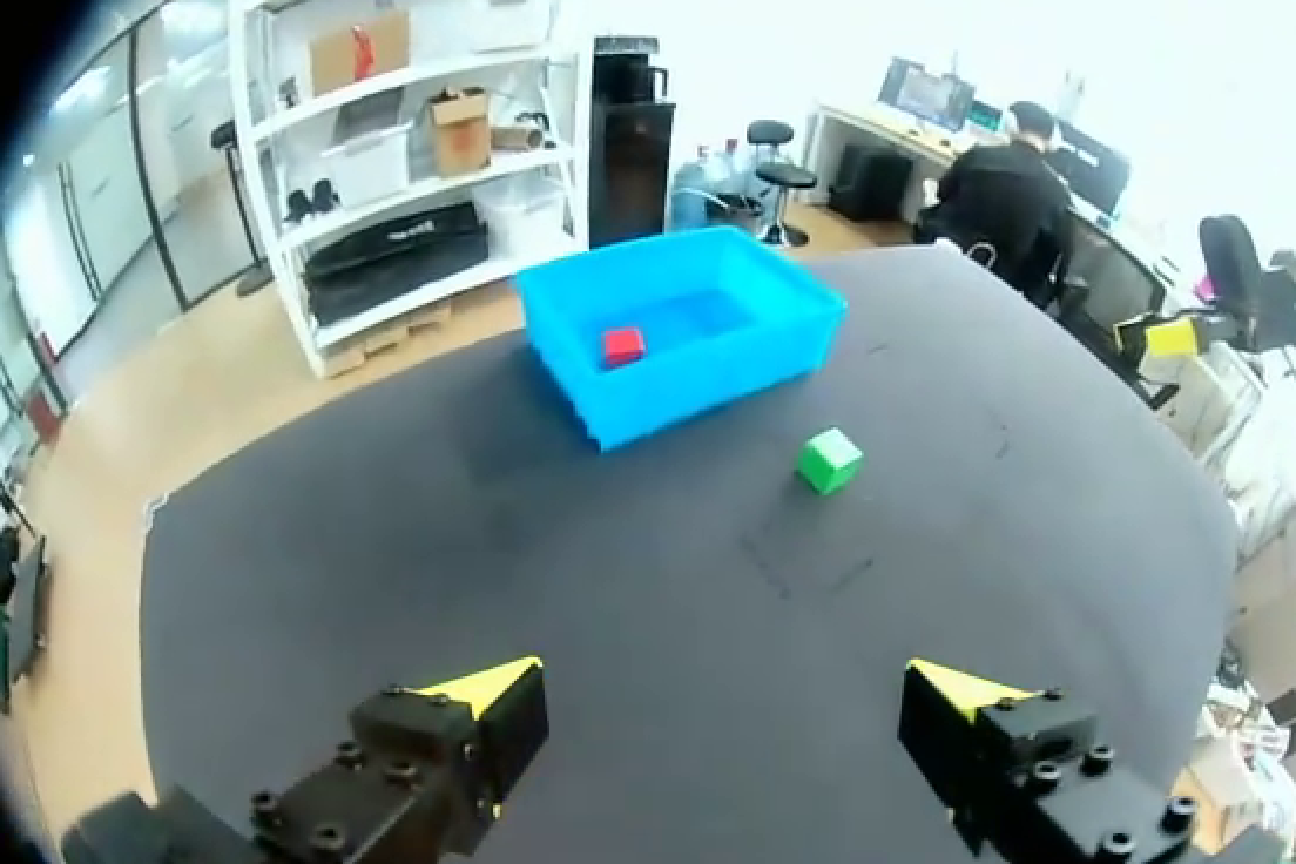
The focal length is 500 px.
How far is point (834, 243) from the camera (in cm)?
230.2
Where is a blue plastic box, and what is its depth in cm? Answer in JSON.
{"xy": [670, 287], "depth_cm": 45.4}
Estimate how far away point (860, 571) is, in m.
0.308
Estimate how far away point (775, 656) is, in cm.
26.7
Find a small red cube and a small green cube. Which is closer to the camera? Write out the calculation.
Small red cube: pixel (623, 346), depth ≈ 36.4 cm
Small green cube: pixel (827, 463), depth ≈ 32.8 cm
Compare the depths: 32.8 < 36.4
Answer: small green cube
